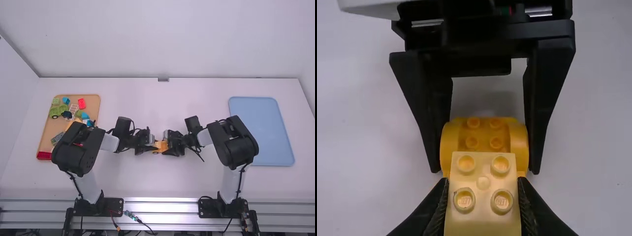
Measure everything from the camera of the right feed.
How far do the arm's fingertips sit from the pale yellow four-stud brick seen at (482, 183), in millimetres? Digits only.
6
